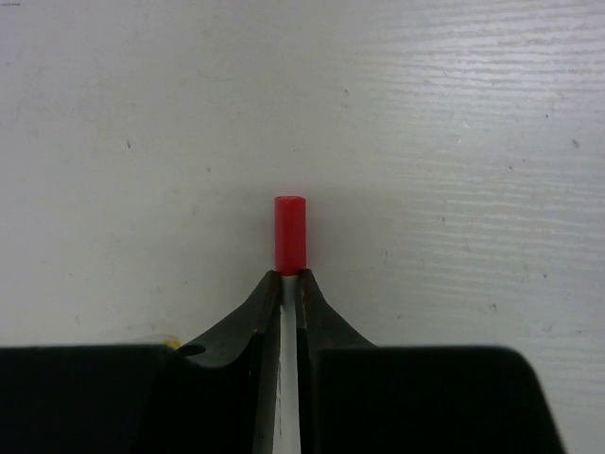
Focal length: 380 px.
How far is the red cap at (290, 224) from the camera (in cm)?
14.9
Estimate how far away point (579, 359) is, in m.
0.14
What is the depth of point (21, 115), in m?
0.17
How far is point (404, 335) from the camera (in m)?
0.15
